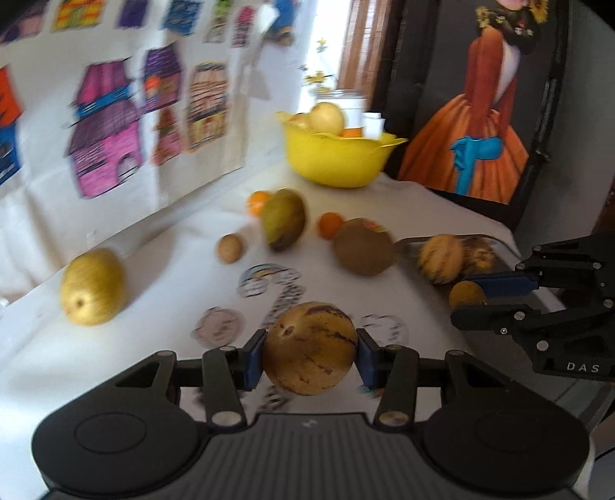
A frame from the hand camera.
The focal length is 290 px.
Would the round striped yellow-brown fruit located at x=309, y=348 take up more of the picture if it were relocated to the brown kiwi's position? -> No.
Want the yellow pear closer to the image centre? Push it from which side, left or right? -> Left.
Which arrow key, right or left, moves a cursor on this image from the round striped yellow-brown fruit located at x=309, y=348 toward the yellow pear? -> Left.
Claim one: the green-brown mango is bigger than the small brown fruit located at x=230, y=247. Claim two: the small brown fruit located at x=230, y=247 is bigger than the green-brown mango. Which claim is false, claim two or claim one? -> Claim two.
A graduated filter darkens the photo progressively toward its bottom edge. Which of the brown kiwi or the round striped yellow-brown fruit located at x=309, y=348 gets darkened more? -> The round striped yellow-brown fruit.
